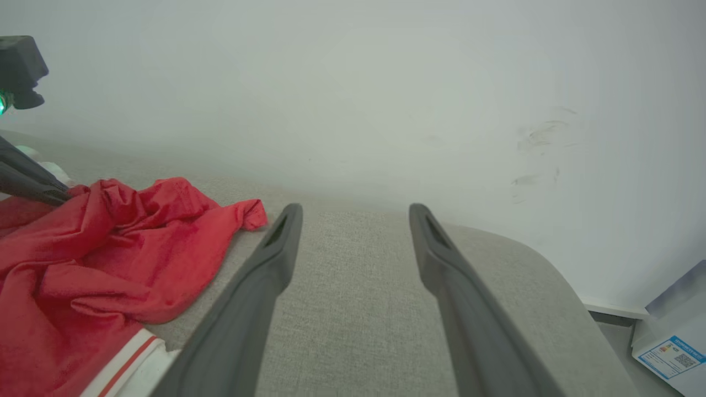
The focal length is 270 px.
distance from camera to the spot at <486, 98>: 454 millimetres.
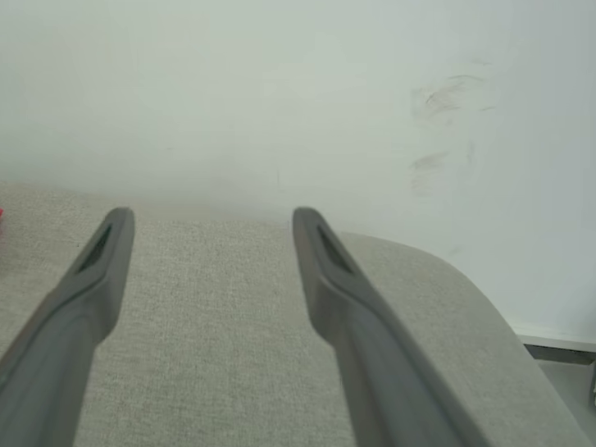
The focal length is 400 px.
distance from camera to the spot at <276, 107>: 516 millimetres.
